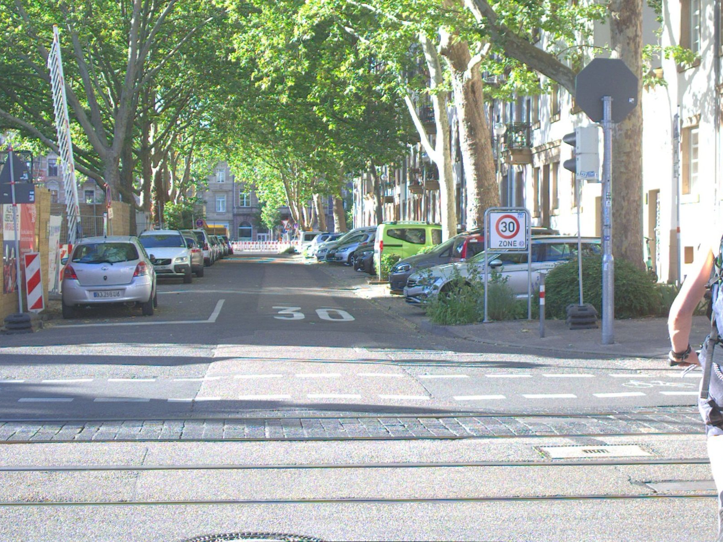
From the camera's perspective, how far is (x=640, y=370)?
60.1 feet

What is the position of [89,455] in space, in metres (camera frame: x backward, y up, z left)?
(-11.03, -1.31, 1.94)

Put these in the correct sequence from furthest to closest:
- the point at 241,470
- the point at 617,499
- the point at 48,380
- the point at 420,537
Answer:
1. the point at 48,380
2. the point at 241,470
3. the point at 617,499
4. the point at 420,537

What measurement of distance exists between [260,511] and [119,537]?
3.37ft

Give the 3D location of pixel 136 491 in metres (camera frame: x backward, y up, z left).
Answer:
(-9.42, -1.33, 1.37)

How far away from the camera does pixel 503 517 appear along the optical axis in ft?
28.0

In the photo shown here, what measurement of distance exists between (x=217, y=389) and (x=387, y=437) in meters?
4.12

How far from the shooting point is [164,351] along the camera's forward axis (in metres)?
20.7

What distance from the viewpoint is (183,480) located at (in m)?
9.94

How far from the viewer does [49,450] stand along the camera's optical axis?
11.5m

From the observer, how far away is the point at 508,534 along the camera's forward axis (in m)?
7.93

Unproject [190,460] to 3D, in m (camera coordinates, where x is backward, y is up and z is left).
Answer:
(-10.75, -1.30, 1.18)

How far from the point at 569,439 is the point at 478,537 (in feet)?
14.6

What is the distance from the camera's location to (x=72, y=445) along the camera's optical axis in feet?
38.8

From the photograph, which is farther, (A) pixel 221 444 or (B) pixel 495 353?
(B) pixel 495 353

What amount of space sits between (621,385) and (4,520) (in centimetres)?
925

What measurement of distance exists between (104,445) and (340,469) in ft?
7.46

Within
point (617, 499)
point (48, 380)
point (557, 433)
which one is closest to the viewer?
point (617, 499)

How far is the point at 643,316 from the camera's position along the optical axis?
24.7 meters

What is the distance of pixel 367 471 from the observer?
10.4 m

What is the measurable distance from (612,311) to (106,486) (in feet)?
52.0

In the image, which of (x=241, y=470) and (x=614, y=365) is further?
(x=614, y=365)

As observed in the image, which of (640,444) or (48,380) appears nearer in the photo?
(640,444)
